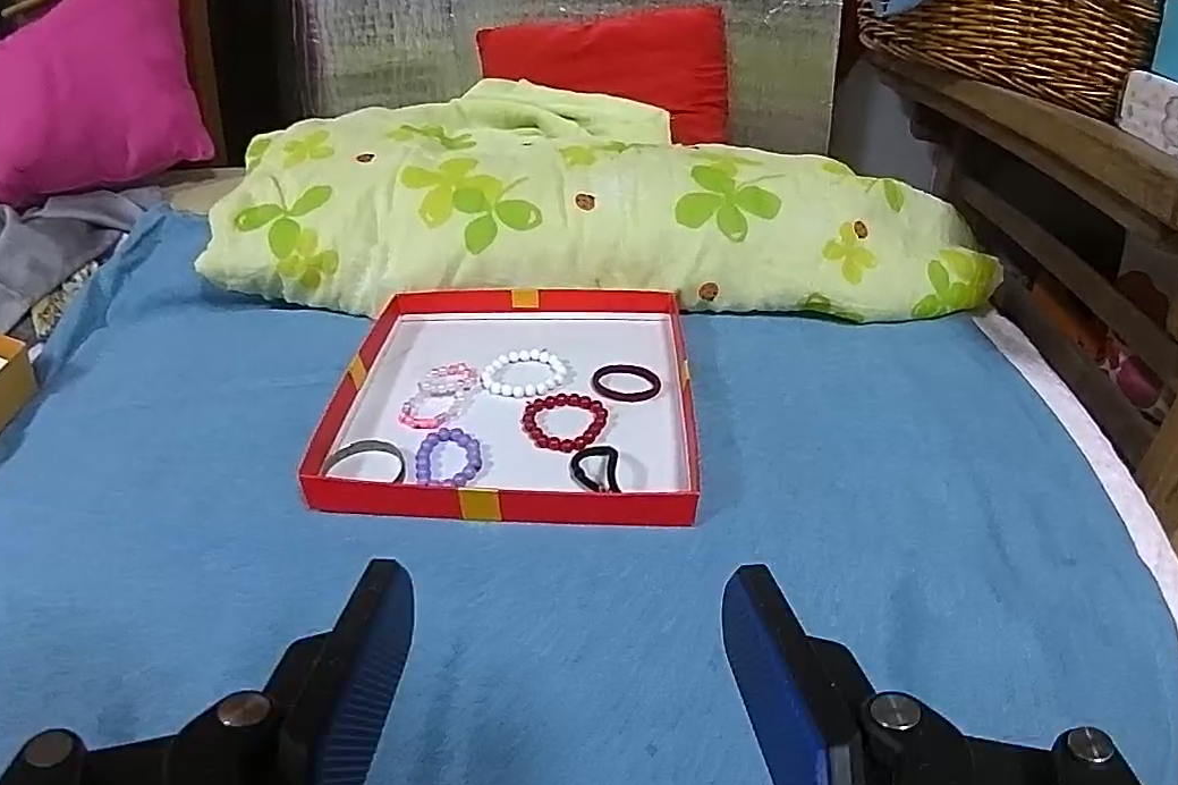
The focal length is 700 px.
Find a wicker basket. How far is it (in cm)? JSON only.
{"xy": [1018, 14], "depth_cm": 61.0}
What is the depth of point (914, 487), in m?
0.469
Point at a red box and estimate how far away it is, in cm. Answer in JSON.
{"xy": [653, 315], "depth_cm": 65.5}
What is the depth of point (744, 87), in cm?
110.7
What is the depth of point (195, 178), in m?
0.926
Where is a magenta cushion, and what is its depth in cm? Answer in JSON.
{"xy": [86, 95], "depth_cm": 77.6}
